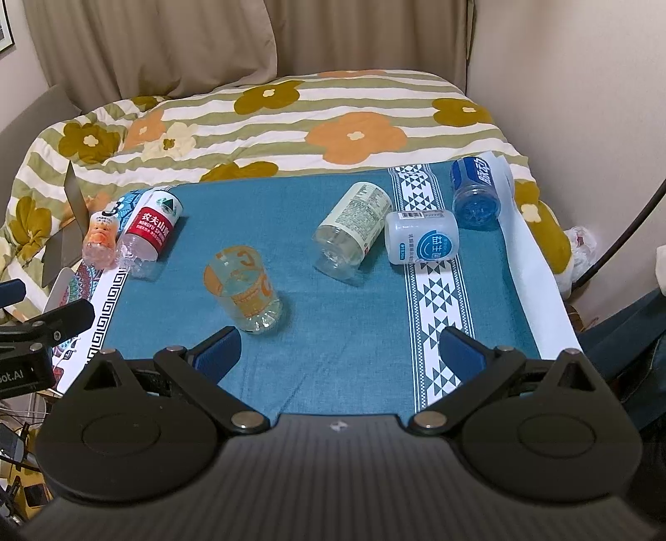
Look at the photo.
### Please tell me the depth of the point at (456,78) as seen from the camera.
47.8 inches

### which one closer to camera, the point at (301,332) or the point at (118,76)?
The point at (301,332)

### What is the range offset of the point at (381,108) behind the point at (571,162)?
10.8 inches

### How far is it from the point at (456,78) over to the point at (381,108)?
23.8 inches

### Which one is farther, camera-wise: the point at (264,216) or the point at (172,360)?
The point at (264,216)

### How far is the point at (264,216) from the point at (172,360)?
14.2 inches

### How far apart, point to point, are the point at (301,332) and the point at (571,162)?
33.9 inches

